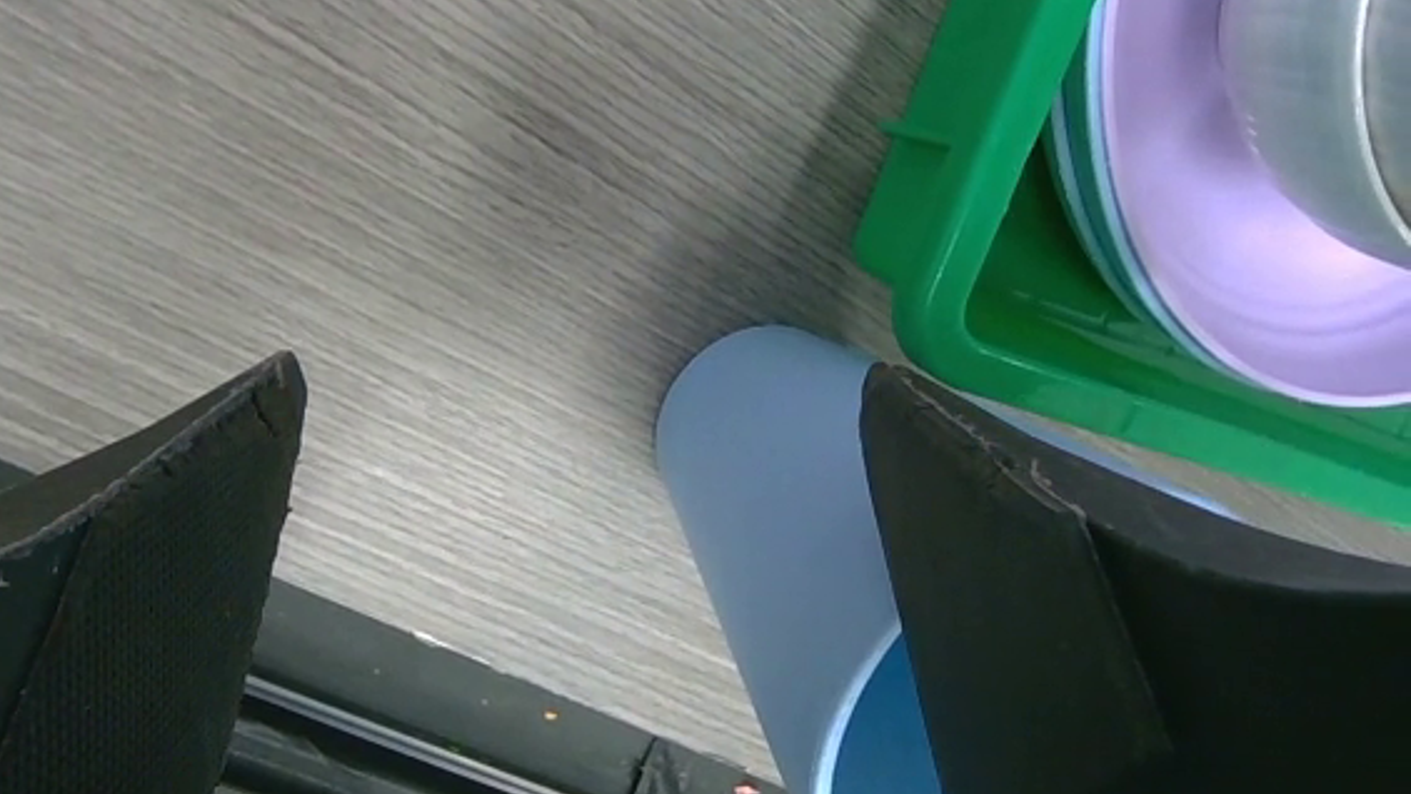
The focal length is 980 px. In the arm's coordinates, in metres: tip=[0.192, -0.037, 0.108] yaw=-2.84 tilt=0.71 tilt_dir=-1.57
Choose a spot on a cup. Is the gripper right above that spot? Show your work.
Cup: pixel (787, 520)
Going straight down, the gripper lands at: (495, 257)
Error right in the image ≈ 0.039 m
Error up in the image ≈ -0.033 m
Image right, in the arm's axes = (cos(yaw), sin(yaw)) = (cos(-2.84), sin(-2.84)) = (-0.955, -0.297)
Image up, in the arm's axes = (-sin(yaw), cos(yaw)) = (0.297, -0.955)
Move = error right * image right + error up * image up = 0.039 * (-0.955, -0.297) + (-0.033) * (0.297, -0.955) = (-0.047, 0.020) m
New position = tip + move = (0.192, -0.037) + (-0.047, 0.020) = (0.145, -0.017) m
Distance to move = sqrt((-0.047)^2 + 0.020^2) = 0.051 m
Lined up (within 0.02 m)? 0.051 >= 0.02, so no
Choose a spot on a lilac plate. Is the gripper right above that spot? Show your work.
Lilac plate: pixel (1199, 196)
Going straight down, the gripper lands at: (495, 257)
Error right in the image ≈ 0.183 m
Error up in the image ≈ 0.013 m
Image right, in the arm's axes = (cos(yaw), sin(yaw)) = (cos(-2.84), sin(-2.84)) = (-0.955, -0.297)
Image up, in the arm's axes = (-sin(yaw), cos(yaw)) = (0.297, -0.955)
Move = error right * image right + error up * image up = 0.183 * (-0.955, -0.297) + 0.013 * (0.297, -0.955) = (-0.171, -0.067) m
New position = tip + move = (0.192, -0.037) + (-0.171, -0.067) = (0.021, -0.104) m
Distance to move = sqrt((-0.171)^2 + (-0.067)^2) = 0.184 m
Lined up (within 0.02 m)? 0.184 >= 0.02, so no
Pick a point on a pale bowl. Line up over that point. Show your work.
Pale bowl: pixel (1324, 33)
Going straight down, the gripper lands at: (495, 257)
Error right in the image ≈ 0.151 m
Error up in the image ≈ 0.054 m
Image right, in the arm's axes = (cos(yaw), sin(yaw)) = (cos(-2.84), sin(-2.84)) = (-0.955, -0.297)
Image up, in the arm's axes = (-sin(yaw), cos(yaw)) = (0.297, -0.955)
Move = error right * image right + error up * image up = 0.151 * (-0.955, -0.297) + 0.054 * (0.297, -0.955) = (-0.128, -0.096) m
New position = tip + move = (0.192, -0.037) + (-0.128, -0.096) = (0.064, -0.133) m
Distance to move = sqrt((-0.128)^2 + (-0.096)^2) = 0.160 m
Lined up before the move (within 0.02 m)? 0.160 >= 0.02, so no
